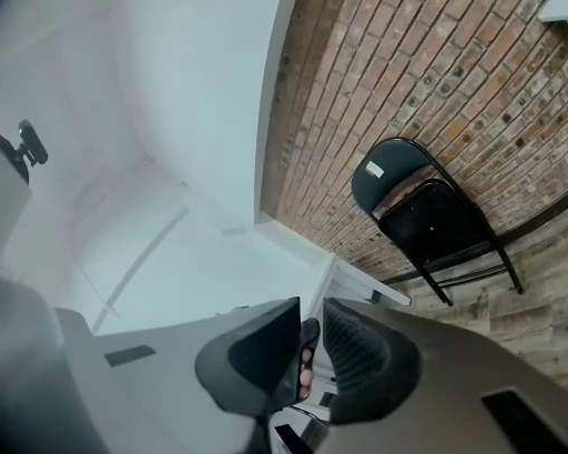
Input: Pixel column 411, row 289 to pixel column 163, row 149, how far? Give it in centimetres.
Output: ~246 centimeters
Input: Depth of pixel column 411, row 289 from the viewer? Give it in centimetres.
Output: ~103 centimeters
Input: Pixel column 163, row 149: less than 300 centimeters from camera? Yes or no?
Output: yes
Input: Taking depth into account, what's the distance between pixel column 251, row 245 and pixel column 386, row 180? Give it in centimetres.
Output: ~116 centimeters
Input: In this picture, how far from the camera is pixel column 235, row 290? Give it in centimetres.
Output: ~130 centimeters
